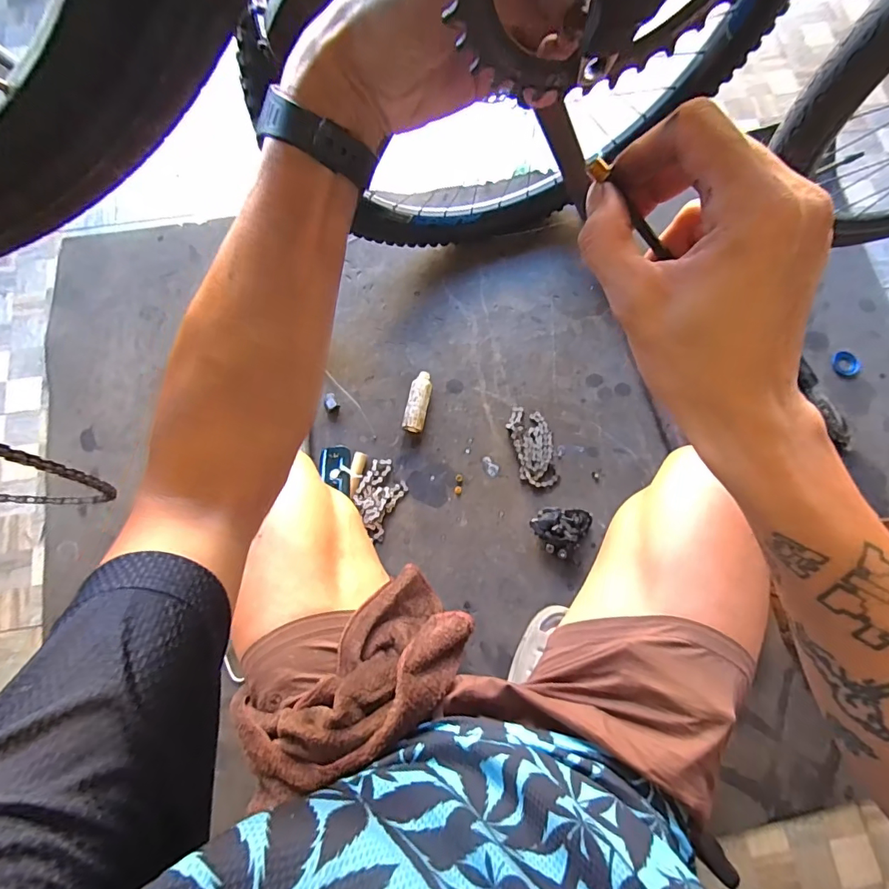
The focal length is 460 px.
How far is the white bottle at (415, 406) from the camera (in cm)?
89.7
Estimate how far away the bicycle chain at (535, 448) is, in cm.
89.1
